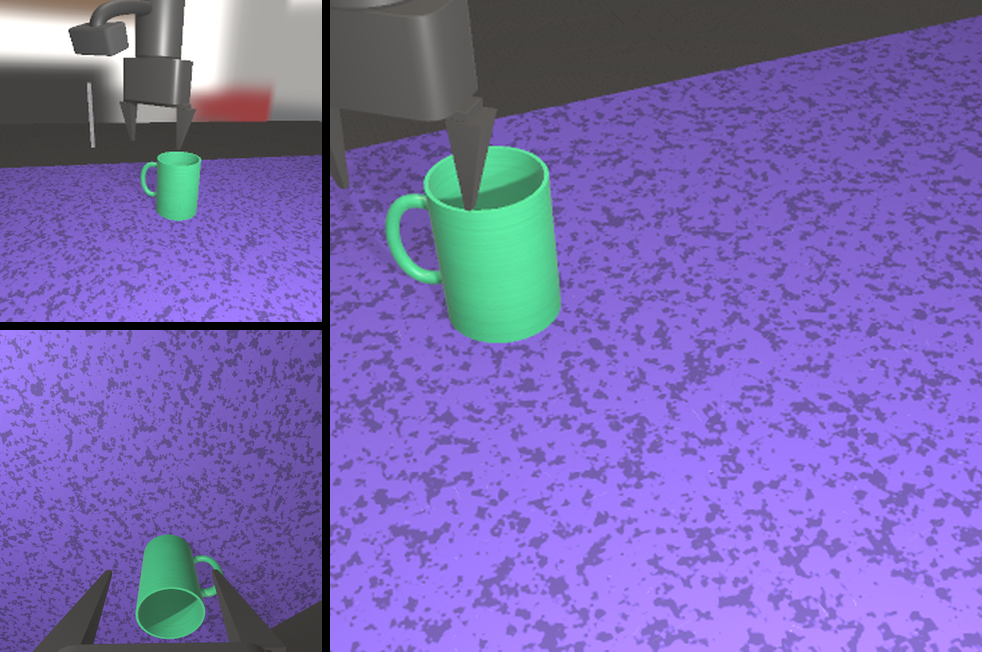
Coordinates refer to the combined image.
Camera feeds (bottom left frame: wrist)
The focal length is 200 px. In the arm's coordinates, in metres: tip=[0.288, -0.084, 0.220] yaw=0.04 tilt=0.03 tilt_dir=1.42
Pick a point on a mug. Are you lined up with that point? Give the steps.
Mug: pixel (171, 604)
Going straight down, the gripper lands at: (162, 494)
Gap right in the picture ≈ 0.014 m
Gap up in the picture ≈ -0.154 m
Picture right, in the arm's axes = (cos(yaw), sin(yaw)) = (cos(0.04), sin(0.04)) = (0.999, 0.040)
Picture up, in the arm's axes = (-sin(yaw), cos(yaw)) = (-0.040, 0.999)
Move = gap right · picture right + gap up · picture up = 0.014 · (0.999, 0.040) + (-0.154) · (-0.040, 0.999) = (0.020, -0.153) m
New position = tip + move = (0.288, -0.084) + (0.020, -0.153) = (0.308, -0.237) m
Distance to move = √(0.020² + (-0.153)²) = 0.154 m
Lined up (within 0.02 m)? 0.154 ≥ 0.02, so no
